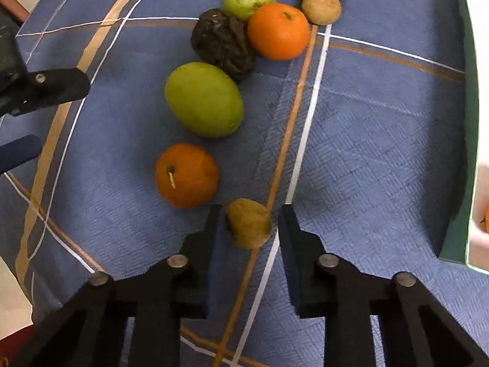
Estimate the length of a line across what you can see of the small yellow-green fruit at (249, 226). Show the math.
Physical span ≈ 2.6 cm
Edge pixels: (245, 198), (253, 248)
Span in pixels = √((253 − 245)² + (248 − 198)²) = 51 px
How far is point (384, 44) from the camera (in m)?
0.148
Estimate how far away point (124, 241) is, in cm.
15.4
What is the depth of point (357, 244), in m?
0.121
